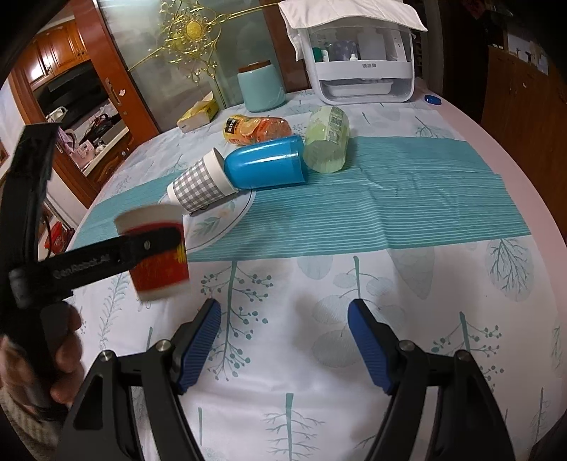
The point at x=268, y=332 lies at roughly 0.18 m from the camera.
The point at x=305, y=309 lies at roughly 0.19 m from the camera.
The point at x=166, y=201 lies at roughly 0.35 m from the camera.
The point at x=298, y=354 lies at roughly 0.16 m from the camera.
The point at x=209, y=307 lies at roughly 0.11 m from the camera.
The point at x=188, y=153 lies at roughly 0.45 m from the camera.
